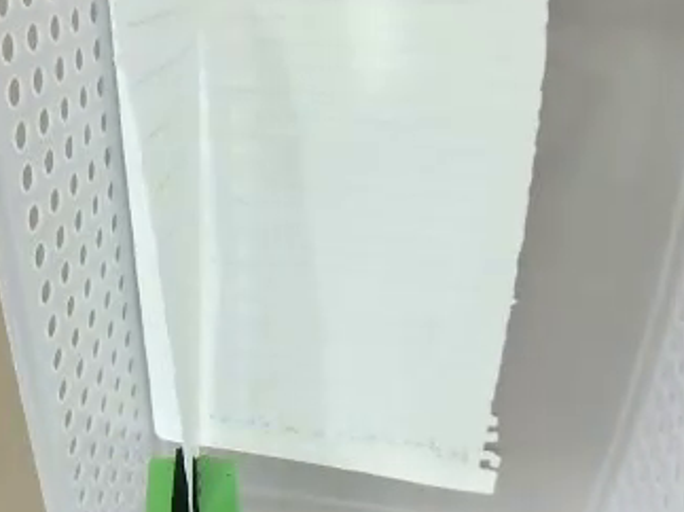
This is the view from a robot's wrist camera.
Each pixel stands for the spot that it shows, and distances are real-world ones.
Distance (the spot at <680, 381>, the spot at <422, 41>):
13.6 cm
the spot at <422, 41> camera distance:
22.4 cm
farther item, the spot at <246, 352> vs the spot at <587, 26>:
The spot at <246, 352>
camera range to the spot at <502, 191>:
24.2 cm
